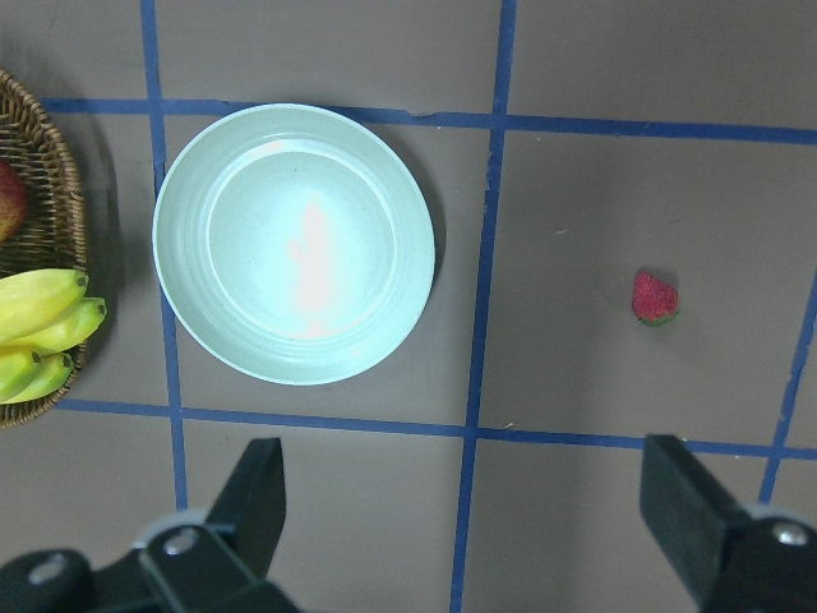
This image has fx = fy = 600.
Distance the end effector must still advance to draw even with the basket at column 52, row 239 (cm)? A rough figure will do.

28 centimetres

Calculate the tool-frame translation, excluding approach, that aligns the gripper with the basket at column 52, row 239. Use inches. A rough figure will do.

11 inches to the left / 1 inch up

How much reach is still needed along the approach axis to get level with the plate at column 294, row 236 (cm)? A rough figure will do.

28 centimetres

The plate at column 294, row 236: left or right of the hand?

Left

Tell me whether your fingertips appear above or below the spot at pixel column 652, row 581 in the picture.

Above

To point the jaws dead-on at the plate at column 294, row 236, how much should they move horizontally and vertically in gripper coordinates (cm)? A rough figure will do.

11 centimetres to the left; 3 centimetres up

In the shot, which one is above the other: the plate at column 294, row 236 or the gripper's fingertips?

The plate at column 294, row 236

